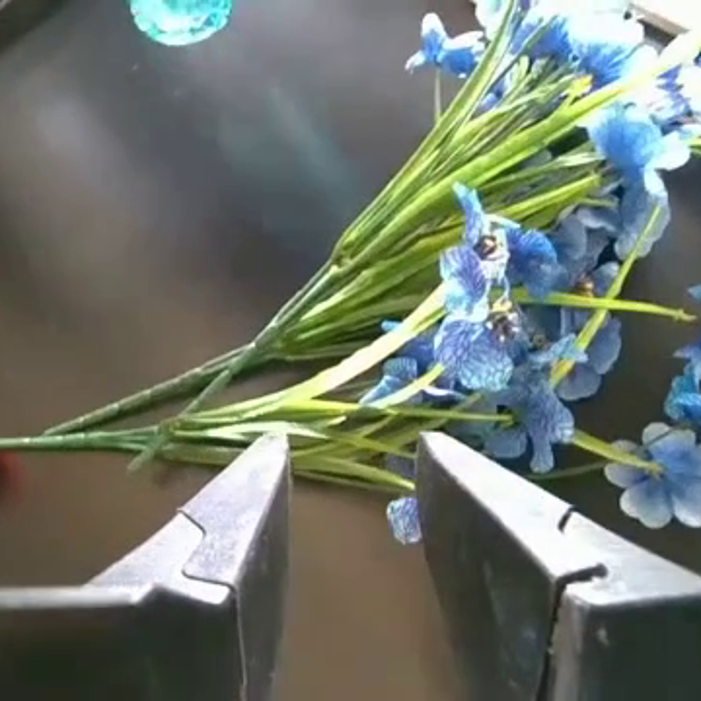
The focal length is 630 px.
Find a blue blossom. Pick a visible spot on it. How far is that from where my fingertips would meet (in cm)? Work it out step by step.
Where the fingertips would meet: at (367, 457), depth ≈ 10.9 cm
Blue blossom: at (676, 489), depth ≈ 21.5 cm
Forward = object depth - fingertip depth = 21.5 - 10.9 = 10.6 cm
Right of the fingertips ≈ 11.6 cm
Down from the fingertips ≈ 2.9 cm
Total distance = √(forward² + right² + down²) = √(10.6² + 11.6² + 2.9²) = 16.0 cm
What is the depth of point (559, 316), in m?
0.230
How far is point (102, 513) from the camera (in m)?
0.283
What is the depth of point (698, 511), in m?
0.210
